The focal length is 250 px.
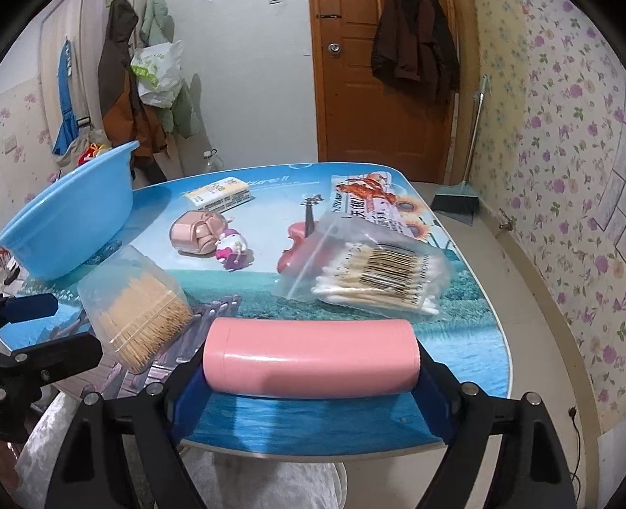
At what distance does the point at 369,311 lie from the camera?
0.135 m

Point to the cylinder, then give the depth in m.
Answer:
(310, 358), 0.088 m

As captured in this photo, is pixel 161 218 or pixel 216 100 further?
pixel 216 100

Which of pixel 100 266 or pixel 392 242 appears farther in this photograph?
pixel 100 266

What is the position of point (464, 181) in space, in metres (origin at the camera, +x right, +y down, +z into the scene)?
(0.864, -0.428, 1.195)

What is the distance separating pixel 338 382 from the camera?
0.086 m

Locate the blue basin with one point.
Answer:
(67, 230)

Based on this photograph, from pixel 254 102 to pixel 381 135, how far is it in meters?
0.816

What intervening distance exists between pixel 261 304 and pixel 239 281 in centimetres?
2.8

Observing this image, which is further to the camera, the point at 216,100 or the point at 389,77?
the point at 216,100

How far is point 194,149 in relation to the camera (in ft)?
4.872

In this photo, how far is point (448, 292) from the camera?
0.146 meters

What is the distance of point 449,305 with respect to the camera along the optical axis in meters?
0.136

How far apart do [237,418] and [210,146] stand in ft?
5.721

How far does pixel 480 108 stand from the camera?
3.139 feet

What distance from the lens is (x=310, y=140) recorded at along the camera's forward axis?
4.842 ft

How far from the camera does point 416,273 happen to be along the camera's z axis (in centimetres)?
12.7

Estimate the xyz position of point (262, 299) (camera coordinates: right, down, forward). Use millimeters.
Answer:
(-31, 28, 149)

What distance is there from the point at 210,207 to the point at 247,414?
7.98 inches
